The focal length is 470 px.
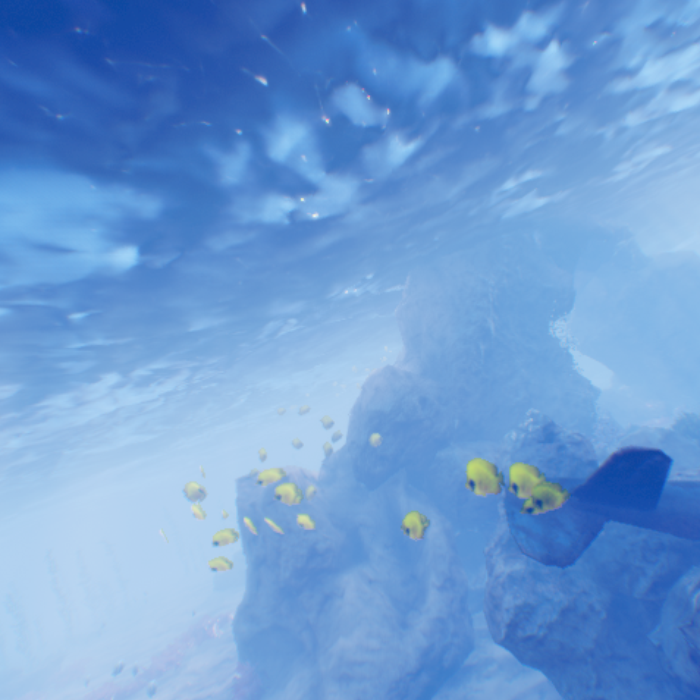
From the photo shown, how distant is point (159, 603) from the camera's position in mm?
42892

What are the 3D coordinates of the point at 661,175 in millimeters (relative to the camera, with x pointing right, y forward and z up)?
(15436, 22309, 8628)

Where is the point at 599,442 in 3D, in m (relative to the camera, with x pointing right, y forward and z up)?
(9.84, 17.66, -3.64)

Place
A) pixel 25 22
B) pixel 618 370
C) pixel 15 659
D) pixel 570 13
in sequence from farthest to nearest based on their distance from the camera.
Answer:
pixel 15 659 > pixel 618 370 > pixel 570 13 > pixel 25 22

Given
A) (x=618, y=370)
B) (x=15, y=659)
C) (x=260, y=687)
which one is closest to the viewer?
(x=260, y=687)

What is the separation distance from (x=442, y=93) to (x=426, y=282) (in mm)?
10897

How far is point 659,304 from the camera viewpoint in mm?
29737

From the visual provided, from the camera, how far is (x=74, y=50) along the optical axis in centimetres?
695

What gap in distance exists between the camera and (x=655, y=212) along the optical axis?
29.2 m

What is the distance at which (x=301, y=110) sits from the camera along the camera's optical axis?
31.4 feet

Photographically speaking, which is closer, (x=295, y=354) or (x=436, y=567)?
(x=436, y=567)

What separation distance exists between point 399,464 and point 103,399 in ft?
48.4

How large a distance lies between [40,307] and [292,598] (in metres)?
11.5

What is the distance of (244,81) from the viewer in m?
8.43

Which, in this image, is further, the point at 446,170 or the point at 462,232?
the point at 462,232

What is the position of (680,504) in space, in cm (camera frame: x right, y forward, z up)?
(666, 889, -310)

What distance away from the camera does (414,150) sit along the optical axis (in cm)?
1237

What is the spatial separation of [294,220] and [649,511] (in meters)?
11.3

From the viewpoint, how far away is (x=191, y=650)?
23.7 meters

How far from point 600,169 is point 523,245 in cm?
520

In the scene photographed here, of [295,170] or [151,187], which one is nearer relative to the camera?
[151,187]

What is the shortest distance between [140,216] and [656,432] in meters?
17.2

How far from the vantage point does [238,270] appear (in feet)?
50.2
